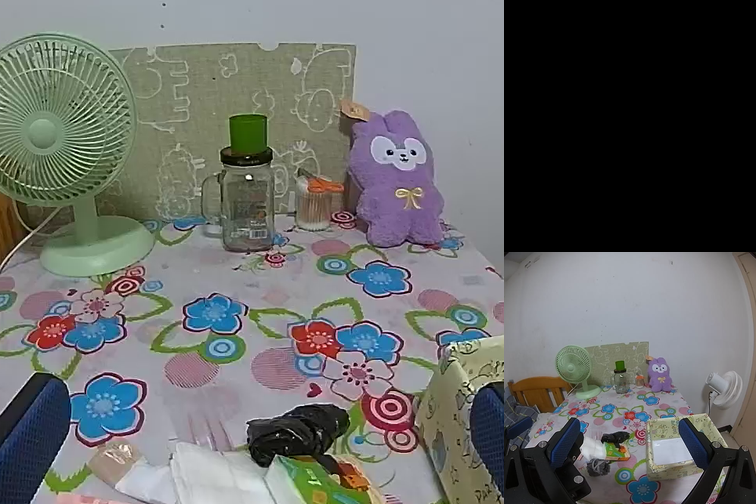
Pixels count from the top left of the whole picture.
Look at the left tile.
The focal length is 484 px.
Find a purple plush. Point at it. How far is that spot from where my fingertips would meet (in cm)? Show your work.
Where the fingertips would meet: pixel (267, 366), depth ≈ 13.1 cm
Purple plush: pixel (396, 178), depth ≈ 68.7 cm
Forward = object depth - fingertip depth = 68.7 - 13.1 = 55.6 cm
Right of the fingertips ≈ 18.8 cm
Down from the fingertips ≈ -12.5 cm
Straight-line distance = √(forward² + right² + down²) = √(55.6² + 18.8² + (-12.5)²) = 60.0 cm
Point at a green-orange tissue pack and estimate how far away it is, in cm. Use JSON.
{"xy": [325, 491], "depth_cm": 28.1}
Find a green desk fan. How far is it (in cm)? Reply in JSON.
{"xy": [51, 147], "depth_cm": 50.3}
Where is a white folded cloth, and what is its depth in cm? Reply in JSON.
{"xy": [223, 491], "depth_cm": 28.1}
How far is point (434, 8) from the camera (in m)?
0.697
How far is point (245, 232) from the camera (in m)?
0.674
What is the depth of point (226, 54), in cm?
70.4
